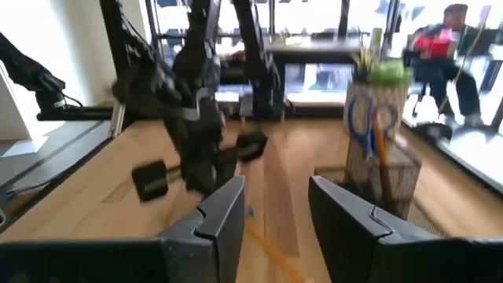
<question>What direction, left or right, puts the gripper in line with the blue-handled scissors located at [364, 136]?
[1] right
[2] left</question>
<answer>1</answer>
<question>Tell me whether the jaws would still fall short of the blue-handled scissors located at [364, 136] once pushed 4 in along their axis.
[1] No
[2] Yes</question>
<answer>2</answer>
